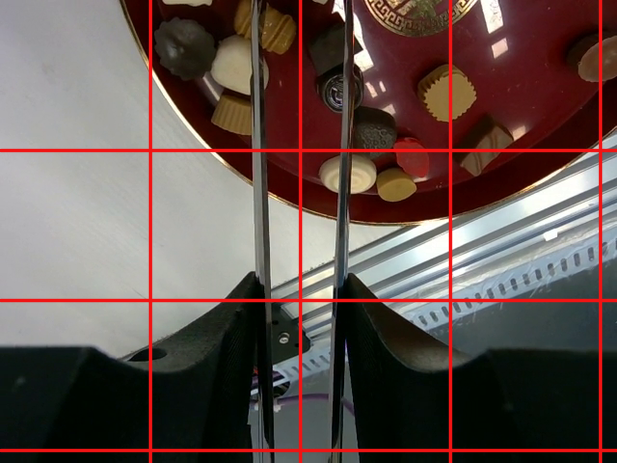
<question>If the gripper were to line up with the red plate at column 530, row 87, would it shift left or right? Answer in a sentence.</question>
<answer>Measured against the claw, the red plate at column 530, row 87 lies right.</answer>
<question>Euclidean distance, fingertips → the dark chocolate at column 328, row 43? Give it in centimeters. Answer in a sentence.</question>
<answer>Measured from the fingertips, the dark chocolate at column 328, row 43 is 12.6 cm away.</answer>
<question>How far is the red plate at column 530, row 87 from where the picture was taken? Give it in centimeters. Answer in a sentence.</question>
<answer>The depth of the red plate at column 530, row 87 is 23.2 cm.</answer>
